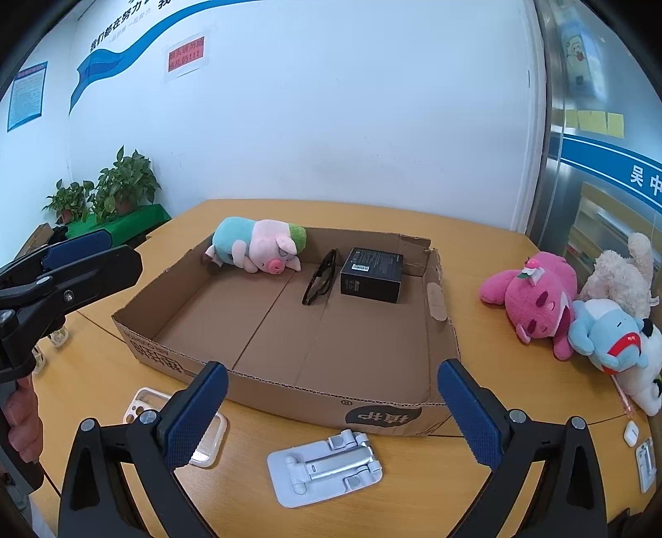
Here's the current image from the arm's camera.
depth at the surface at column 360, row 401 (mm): 196
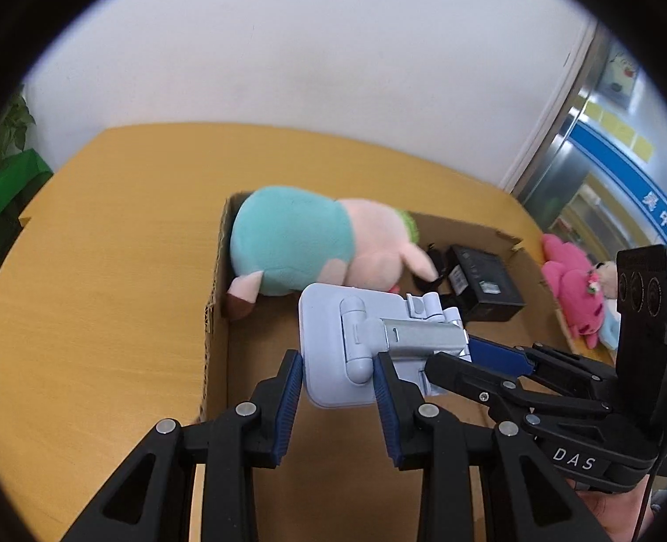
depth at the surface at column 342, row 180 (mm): 481
